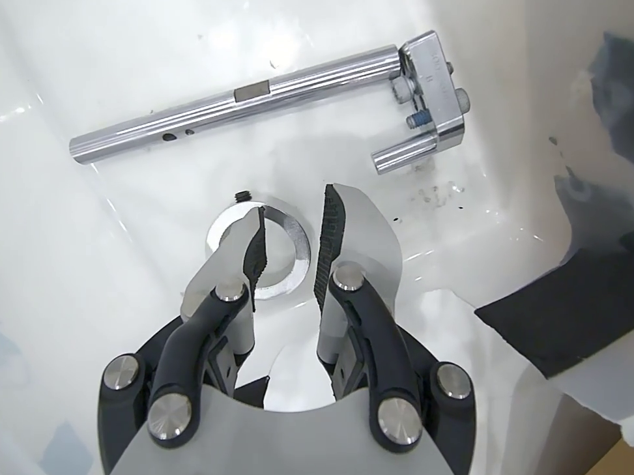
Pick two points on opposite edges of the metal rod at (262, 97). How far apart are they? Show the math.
Actual span ≈ 16.9 cm
Edges: (70, 152), (399, 59)
Span in the image = √((399 - 70)² + (152 - 59)²) = 342 px
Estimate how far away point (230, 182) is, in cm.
15.8
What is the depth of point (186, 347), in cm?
7.0
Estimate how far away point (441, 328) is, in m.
0.164
